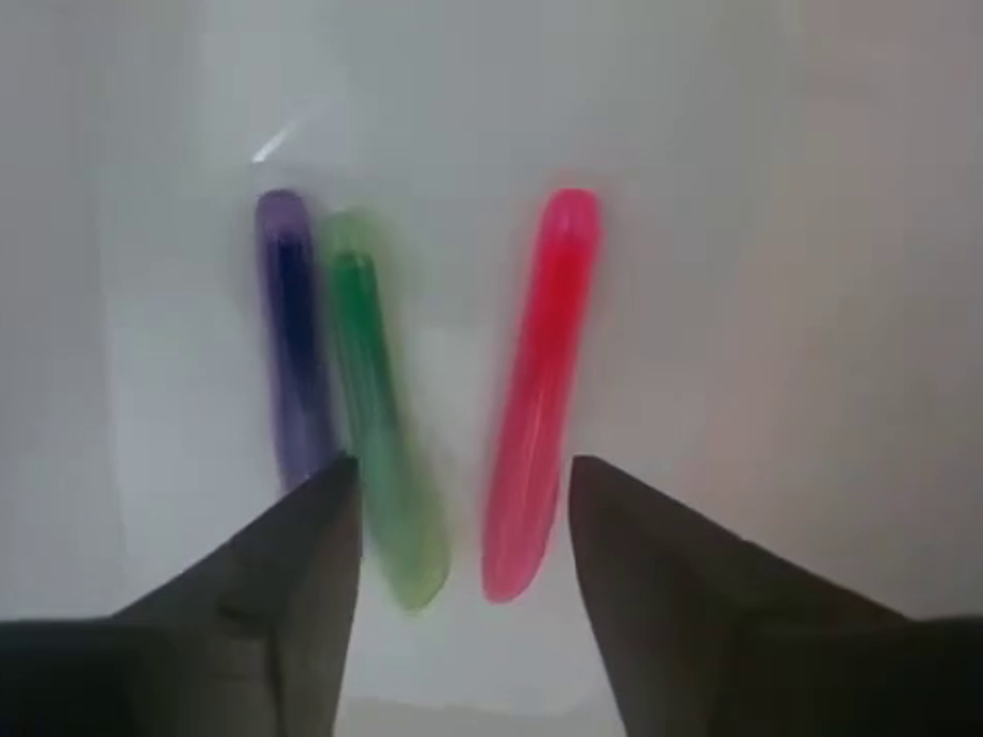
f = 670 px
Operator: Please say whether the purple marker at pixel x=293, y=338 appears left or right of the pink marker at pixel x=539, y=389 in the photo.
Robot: left
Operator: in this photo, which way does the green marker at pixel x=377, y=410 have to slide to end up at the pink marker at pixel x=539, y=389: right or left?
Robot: right
